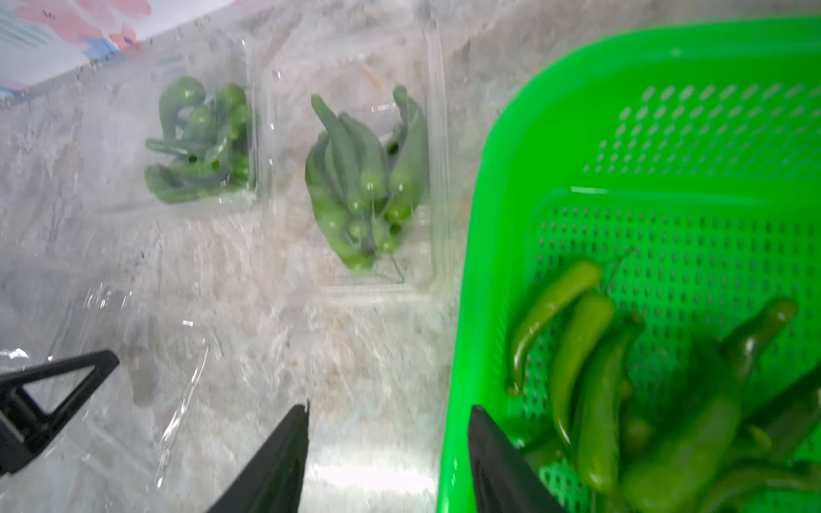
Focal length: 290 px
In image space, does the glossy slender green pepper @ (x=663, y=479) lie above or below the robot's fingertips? Below
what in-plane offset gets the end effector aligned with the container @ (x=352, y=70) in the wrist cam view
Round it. Left by 4 cm, then up by 11 cm
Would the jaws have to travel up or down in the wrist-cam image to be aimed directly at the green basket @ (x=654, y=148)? Up
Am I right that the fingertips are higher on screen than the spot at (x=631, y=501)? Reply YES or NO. YES
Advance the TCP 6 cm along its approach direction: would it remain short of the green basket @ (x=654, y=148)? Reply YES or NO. YES
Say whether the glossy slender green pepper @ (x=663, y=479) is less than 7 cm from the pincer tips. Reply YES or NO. NO
